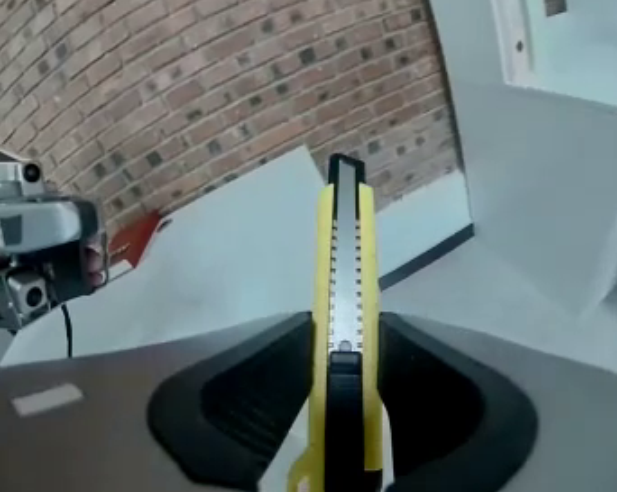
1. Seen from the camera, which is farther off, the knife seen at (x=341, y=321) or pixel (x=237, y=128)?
Pixel (x=237, y=128).
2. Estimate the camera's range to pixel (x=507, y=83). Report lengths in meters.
0.470 m.
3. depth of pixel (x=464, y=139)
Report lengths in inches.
31.0 in.
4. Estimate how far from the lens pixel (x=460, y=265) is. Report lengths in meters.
1.088 m.
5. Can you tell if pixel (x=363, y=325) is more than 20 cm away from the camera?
No.
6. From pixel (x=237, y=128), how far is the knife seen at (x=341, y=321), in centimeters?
76.0 cm.
